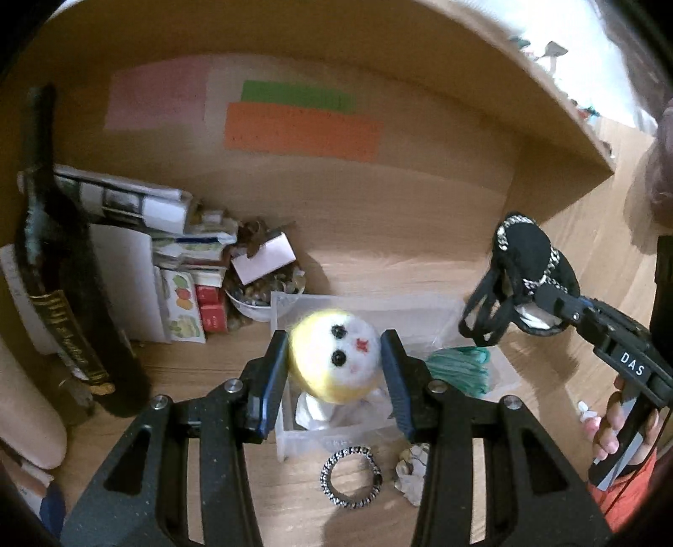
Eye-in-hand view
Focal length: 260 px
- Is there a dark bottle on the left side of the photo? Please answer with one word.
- Yes
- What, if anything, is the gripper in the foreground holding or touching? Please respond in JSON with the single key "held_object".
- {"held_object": "yellow-and-white plush ball with a face"}
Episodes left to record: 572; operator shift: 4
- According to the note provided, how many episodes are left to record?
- 572 episodes
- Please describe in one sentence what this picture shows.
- A wooden desk area holds a dark bottle, stacked papers and a clear plastic container, while a black gripper operates in the foreground and a hand-held device grips a black item at the right.
- how far away is the yellow-and-white plush ball at 334,355 from pixel 248,166
Measure in centimetres.
- Approximately 27.0 centimeters
- I want to know how far pixel 461,142 is from the camera. Measure in centimetres.
- Approximately 32.7 centimeters
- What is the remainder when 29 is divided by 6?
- The remainder is 5.
- depth from camera for the spot at 412,467
Measure in centimetres.
- Approximately 17.7 centimeters
